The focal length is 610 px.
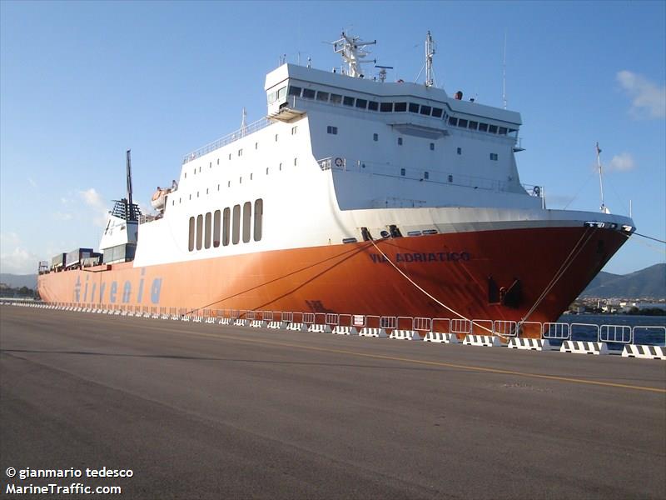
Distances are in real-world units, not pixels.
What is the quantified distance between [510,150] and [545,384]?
20.8 meters

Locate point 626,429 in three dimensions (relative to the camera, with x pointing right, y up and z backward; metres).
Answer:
(3.24, -1.98, -6.78)

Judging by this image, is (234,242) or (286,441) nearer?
(286,441)

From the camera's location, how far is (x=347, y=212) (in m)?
22.4

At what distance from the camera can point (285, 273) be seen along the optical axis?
2539 centimetres

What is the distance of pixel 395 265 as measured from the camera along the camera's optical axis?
20.6 m

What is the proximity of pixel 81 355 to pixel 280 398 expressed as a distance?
24.8 feet

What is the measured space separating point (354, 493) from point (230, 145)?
2966 centimetres

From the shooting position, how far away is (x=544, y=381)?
10.5 meters

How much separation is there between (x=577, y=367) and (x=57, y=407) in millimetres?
10305

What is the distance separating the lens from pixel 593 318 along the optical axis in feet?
253

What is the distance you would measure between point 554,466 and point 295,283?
2007 cm

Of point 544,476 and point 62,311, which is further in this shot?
point 62,311

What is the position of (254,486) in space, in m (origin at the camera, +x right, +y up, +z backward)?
(-0.61, -1.84, -4.80)

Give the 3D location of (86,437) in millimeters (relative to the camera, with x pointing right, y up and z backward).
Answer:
(-2550, -1930, -6352)

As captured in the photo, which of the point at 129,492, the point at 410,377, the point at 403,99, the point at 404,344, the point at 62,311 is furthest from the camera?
the point at 62,311

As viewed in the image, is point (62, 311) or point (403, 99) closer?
point (403, 99)

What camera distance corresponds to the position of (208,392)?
9000mm

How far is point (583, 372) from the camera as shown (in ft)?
40.1

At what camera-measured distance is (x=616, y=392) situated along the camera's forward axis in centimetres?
937

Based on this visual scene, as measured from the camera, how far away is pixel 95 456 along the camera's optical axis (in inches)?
222

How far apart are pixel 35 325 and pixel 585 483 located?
1089 inches

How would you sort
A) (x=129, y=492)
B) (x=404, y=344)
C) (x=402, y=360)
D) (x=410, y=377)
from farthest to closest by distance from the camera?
(x=404, y=344) → (x=402, y=360) → (x=410, y=377) → (x=129, y=492)
